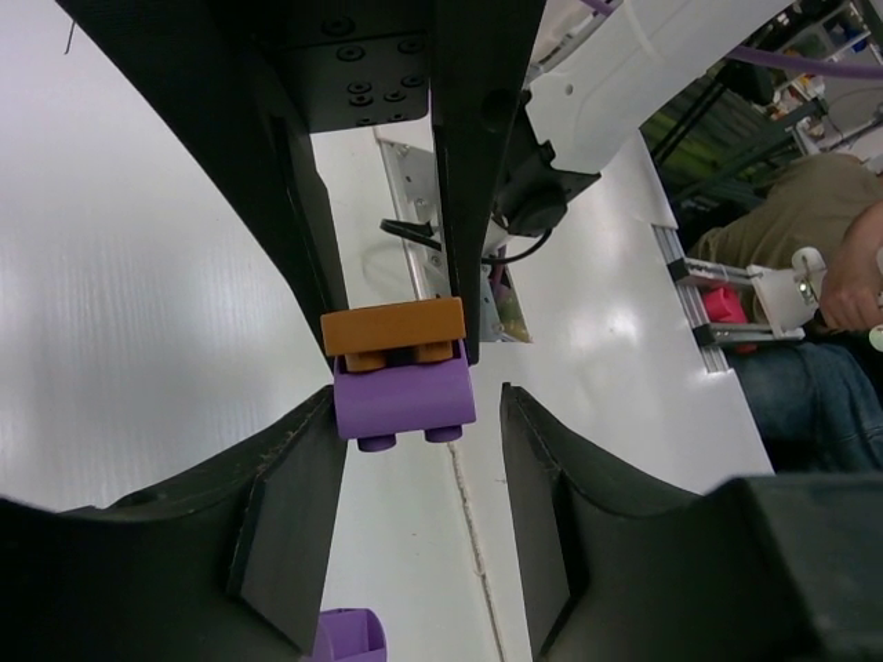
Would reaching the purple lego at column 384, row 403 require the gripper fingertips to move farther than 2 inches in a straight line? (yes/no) no
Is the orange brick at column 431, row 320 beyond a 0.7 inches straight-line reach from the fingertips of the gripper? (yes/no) yes
